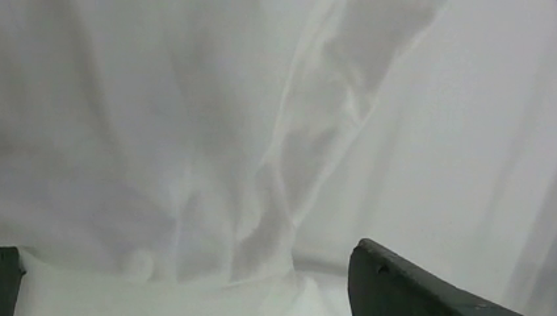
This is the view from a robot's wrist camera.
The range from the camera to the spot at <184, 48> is 165 millimetres.
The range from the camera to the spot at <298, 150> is 208 millimetres.
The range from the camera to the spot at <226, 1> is 171 millimetres.
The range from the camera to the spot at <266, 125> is 194 millimetres.
